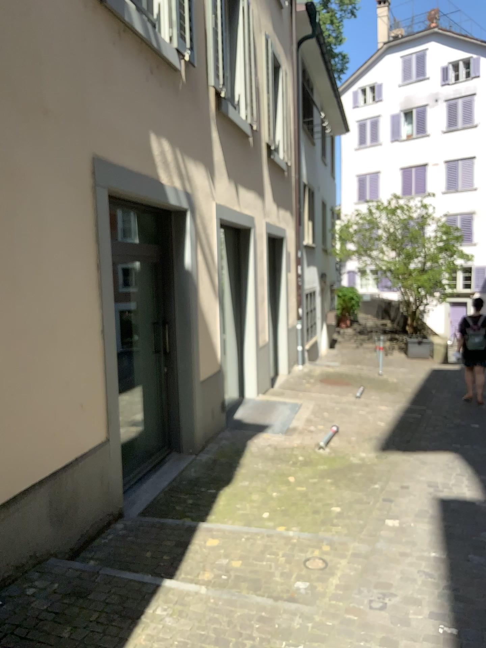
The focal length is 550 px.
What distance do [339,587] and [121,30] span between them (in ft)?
13.2

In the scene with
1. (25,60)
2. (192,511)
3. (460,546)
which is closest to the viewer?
(25,60)

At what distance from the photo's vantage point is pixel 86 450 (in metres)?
3.51

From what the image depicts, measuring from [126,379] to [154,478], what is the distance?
0.91 m

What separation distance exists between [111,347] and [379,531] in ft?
7.32

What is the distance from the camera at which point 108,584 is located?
2.83 m

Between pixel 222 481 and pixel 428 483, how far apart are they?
1752mm

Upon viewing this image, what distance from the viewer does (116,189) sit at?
3.98m

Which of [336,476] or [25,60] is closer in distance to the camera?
[25,60]

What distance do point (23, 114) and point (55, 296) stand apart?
1010mm

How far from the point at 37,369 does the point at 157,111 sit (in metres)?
2.64

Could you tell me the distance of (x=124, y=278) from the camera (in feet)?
15.6

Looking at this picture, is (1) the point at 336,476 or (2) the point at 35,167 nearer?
(2) the point at 35,167

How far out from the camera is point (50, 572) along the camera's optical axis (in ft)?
9.58

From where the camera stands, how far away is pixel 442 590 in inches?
113

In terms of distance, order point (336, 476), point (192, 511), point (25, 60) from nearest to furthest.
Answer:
1. point (25, 60)
2. point (192, 511)
3. point (336, 476)

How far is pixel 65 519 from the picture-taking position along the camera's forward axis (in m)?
3.25

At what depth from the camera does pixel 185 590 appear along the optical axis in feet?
9.39

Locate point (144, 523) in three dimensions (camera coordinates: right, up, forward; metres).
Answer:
(-0.71, -1.43, 3.86)

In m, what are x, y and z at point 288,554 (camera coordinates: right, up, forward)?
(0.27, -1.40, 3.30)

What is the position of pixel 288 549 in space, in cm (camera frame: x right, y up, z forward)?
(27, -140, 337)

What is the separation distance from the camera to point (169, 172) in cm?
492

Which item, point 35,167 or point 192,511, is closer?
point 35,167
